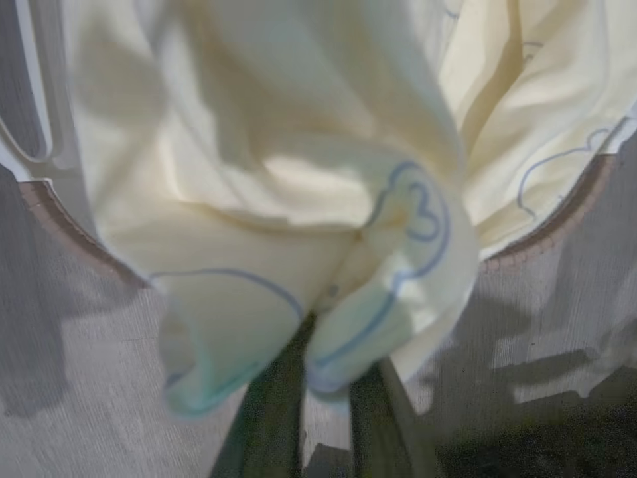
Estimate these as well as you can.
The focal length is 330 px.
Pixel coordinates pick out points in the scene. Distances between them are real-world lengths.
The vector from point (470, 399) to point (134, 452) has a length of 41 cm.
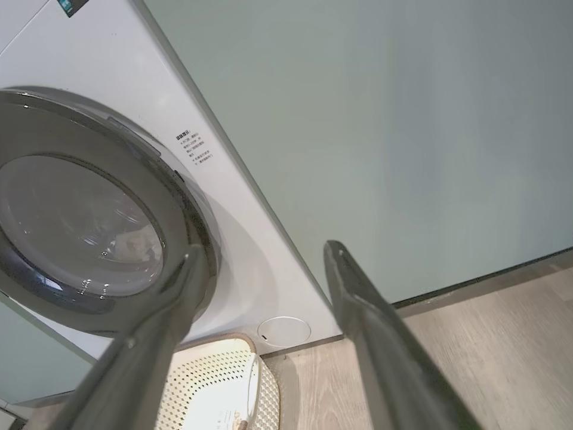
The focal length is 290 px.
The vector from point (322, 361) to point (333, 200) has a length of 39 cm.
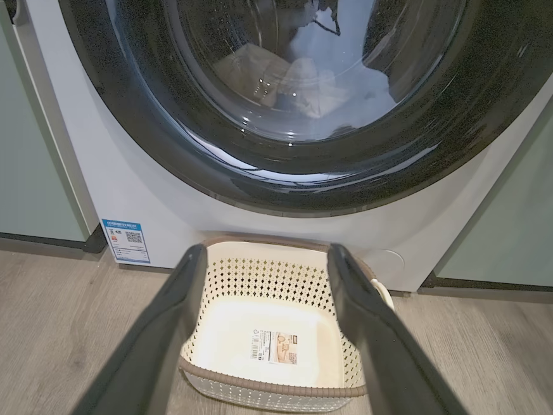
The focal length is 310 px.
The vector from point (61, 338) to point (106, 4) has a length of 53 cm.
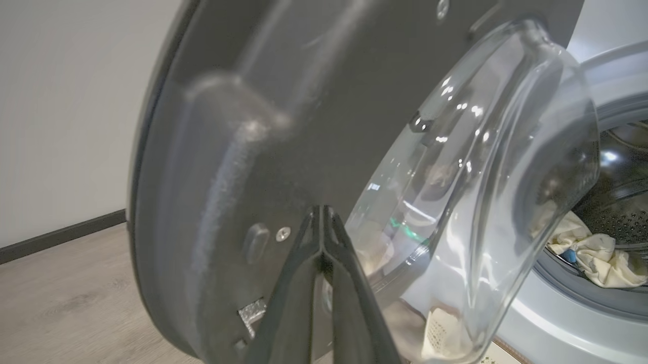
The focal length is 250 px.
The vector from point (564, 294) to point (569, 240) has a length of 10 cm.
